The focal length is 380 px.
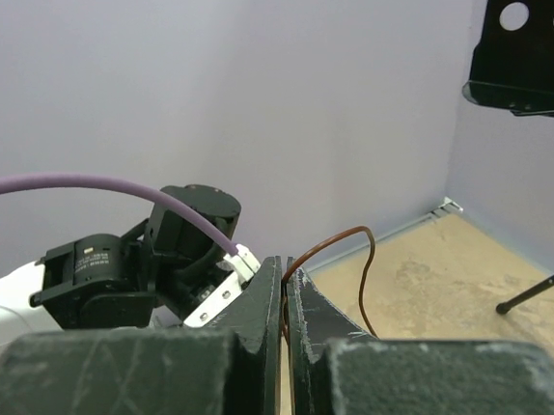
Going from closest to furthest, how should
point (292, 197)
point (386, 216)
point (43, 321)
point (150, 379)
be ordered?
point (150, 379), point (43, 321), point (292, 197), point (386, 216)

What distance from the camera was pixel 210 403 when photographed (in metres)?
0.031

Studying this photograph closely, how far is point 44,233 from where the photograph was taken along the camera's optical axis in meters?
0.600

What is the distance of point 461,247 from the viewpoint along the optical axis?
784 millimetres

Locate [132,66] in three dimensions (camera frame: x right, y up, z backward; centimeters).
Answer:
(-19.9, 19.5, -53.3)

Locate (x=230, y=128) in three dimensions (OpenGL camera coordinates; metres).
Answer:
(-0.077, 0.129, -0.634)

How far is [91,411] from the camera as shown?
1.17 inches

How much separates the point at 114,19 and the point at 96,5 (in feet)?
0.077

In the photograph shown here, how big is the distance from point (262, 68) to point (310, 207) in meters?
0.297

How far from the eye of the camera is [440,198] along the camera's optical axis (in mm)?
939

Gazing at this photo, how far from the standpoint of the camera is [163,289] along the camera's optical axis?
325 millimetres

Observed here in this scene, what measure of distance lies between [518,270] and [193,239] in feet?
2.222

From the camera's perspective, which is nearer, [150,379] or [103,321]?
[150,379]

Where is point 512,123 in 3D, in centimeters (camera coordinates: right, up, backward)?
(44.6, 16.0, -70.6)

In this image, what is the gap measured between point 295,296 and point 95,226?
1.994 feet

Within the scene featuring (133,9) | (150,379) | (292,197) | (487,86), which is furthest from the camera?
(292,197)

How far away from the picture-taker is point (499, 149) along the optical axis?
75.1cm

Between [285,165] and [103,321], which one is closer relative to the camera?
[103,321]

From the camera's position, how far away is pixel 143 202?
639 millimetres

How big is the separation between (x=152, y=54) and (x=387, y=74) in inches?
16.32

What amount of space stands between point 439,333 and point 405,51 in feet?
1.666

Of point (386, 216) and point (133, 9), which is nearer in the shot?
point (133, 9)

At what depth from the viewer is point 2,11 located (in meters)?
0.455
